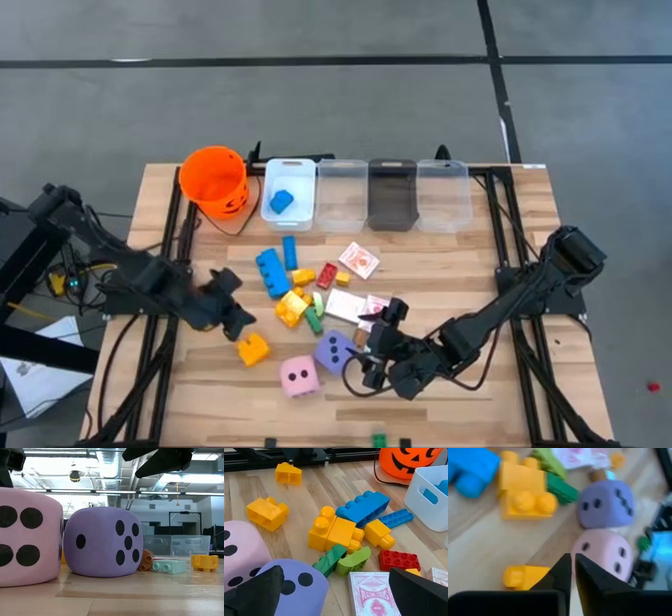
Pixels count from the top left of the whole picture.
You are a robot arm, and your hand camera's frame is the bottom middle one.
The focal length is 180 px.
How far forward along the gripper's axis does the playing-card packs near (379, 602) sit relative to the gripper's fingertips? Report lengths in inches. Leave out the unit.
4.3
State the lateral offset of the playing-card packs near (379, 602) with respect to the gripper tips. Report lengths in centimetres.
right: 7.3
